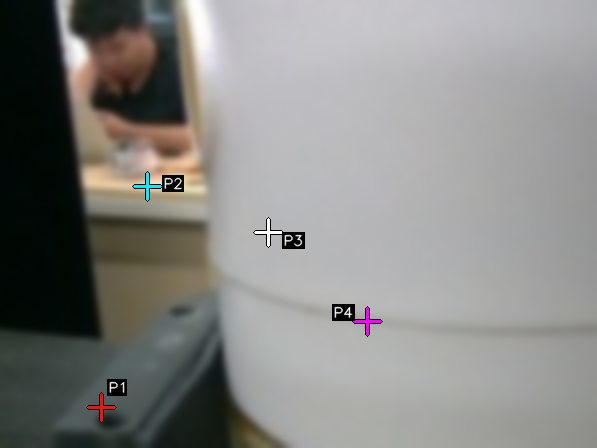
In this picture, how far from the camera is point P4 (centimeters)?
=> 6.0 cm.
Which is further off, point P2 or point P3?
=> Point P2.
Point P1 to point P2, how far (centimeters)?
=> 159.3 cm.
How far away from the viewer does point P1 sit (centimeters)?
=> 7.5 cm.
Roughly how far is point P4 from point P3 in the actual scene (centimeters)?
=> 1.1 cm.
